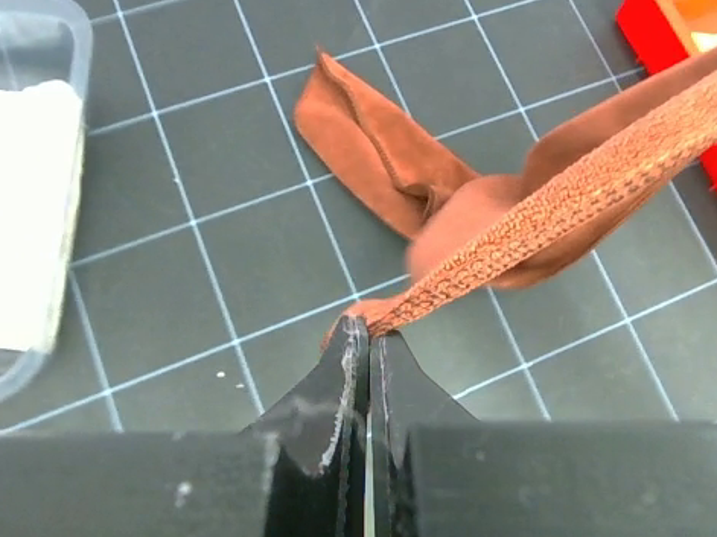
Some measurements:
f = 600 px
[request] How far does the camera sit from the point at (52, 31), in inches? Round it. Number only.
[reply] 18
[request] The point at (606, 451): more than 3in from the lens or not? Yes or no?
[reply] no
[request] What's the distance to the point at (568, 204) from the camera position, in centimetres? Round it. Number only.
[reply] 13
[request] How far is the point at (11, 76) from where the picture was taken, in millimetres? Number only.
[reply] 505
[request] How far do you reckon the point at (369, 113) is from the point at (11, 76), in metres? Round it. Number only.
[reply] 0.30
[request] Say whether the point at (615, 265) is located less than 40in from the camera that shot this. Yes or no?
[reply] yes
